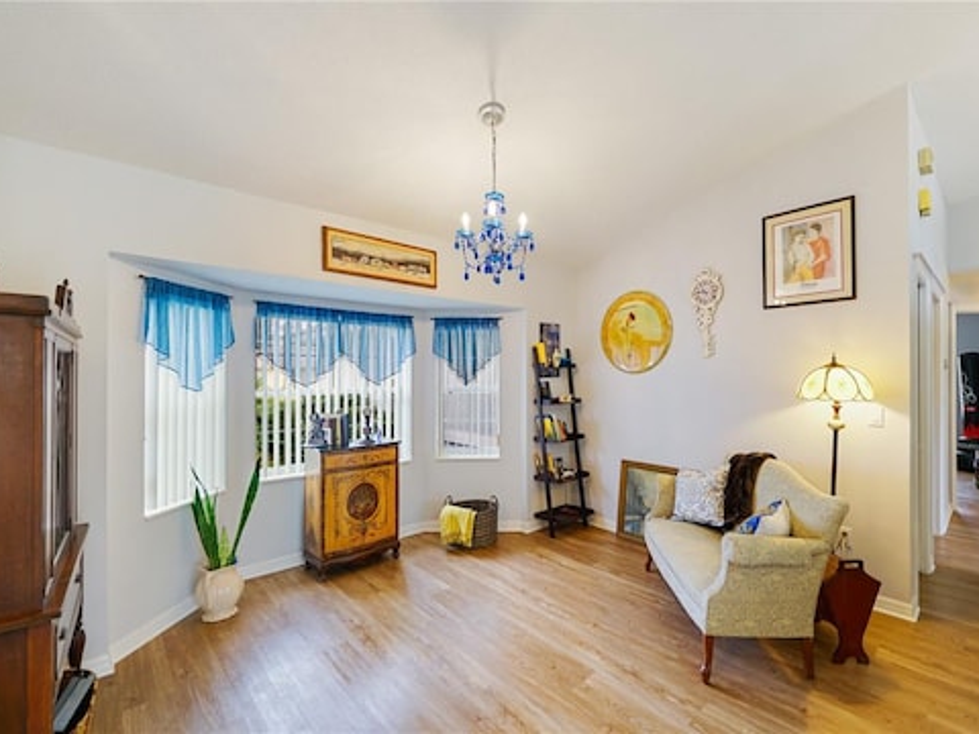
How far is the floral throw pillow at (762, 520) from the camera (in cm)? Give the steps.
Opposite edges: (735, 529), (791, 528)
Physical span ≈ 30.4 cm
Apparent span = √((791 − 735)² + (529 − 528)²) = 56 px
Focal length ≈ 470 px
Distance = focal length × physical span / apparent span = 470 × 30.4 / 56 = 255.1 cm
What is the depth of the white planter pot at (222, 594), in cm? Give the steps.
Opposite edges: (218, 568), (218, 622)
Physical span ≈ 32.6 cm
Apparent span = 622 − 568 = 54 px
Distance = focal length × physical span / apparent span = 470 × 32.6 / 54 = 283.7 cm
